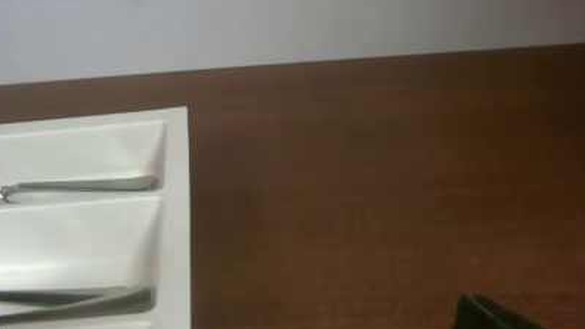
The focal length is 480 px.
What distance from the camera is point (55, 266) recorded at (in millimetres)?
323

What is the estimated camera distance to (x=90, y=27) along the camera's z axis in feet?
1.808

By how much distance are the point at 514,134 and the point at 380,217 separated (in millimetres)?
187

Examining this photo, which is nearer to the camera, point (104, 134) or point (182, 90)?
point (104, 134)

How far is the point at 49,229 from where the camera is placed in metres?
0.310

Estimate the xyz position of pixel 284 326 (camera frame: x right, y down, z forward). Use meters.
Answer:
(-0.006, 0.096, 0.292)

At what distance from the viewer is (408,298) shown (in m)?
0.315

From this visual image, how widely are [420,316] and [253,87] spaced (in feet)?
1.111

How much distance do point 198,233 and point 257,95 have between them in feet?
0.763

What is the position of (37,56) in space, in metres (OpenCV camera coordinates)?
(-0.321, -0.136, 0.559)

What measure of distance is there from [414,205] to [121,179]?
0.241 meters

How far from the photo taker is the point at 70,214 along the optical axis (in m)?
0.307

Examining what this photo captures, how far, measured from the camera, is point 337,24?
23.82 inches

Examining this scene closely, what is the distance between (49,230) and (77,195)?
78 mm

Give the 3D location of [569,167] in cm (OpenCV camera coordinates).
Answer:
(22.9, 0.2, 44.0)

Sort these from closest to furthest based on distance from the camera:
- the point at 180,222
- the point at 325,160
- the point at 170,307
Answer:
the point at 170,307, the point at 180,222, the point at 325,160

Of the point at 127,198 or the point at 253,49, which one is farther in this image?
the point at 253,49

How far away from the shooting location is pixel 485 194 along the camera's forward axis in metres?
0.405

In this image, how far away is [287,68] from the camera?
1.999 feet

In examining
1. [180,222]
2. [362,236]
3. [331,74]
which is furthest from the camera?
[331,74]

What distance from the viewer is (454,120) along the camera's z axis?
505mm

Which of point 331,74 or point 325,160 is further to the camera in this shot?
point 331,74

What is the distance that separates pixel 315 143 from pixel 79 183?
0.218m
